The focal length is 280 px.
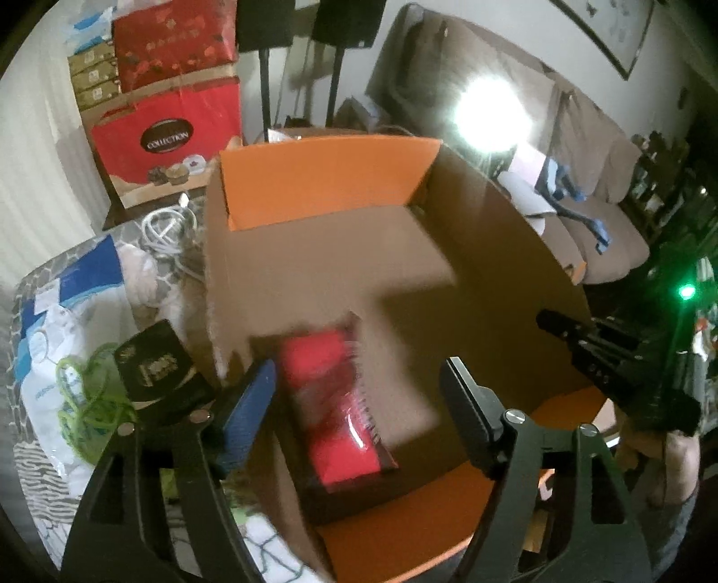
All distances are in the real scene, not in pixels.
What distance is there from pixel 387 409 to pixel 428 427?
3.8 centimetres

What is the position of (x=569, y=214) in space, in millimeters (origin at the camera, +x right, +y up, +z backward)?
(830, 293, -819)

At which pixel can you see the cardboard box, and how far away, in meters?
(341, 251), 0.274 meters

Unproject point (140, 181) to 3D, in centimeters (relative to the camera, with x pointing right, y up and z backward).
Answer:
(-48.3, 24.1, -44.7)

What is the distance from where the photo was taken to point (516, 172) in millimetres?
769

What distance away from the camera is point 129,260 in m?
0.188

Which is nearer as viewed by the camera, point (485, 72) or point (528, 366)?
point (528, 366)

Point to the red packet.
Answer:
(341, 403)

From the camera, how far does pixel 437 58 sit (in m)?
0.618

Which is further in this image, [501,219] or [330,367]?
[501,219]

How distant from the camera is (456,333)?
0.246m

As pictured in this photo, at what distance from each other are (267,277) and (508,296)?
0.235 m

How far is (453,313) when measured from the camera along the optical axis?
258 mm

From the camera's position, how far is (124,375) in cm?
12.1

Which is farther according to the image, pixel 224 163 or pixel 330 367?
pixel 224 163

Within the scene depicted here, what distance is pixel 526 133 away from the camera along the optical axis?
0.760m

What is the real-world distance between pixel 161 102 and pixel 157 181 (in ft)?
0.634

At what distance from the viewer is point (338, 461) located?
138 millimetres

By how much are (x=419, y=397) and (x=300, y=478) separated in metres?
0.111
